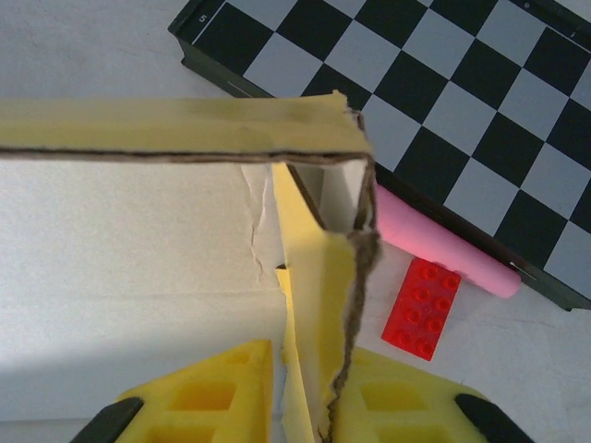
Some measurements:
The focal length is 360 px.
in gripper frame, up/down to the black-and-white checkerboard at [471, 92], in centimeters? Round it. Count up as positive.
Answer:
4
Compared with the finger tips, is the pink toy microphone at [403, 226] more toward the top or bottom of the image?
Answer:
Top.
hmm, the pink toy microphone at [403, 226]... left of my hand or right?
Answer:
right
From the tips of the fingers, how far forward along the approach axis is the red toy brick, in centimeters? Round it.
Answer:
13
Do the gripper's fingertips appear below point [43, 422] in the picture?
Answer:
Nope.
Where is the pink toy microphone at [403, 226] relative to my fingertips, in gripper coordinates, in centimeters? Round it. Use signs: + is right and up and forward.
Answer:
7, -4, 15
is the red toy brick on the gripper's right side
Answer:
Yep.
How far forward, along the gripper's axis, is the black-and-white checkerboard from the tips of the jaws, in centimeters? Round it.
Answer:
20
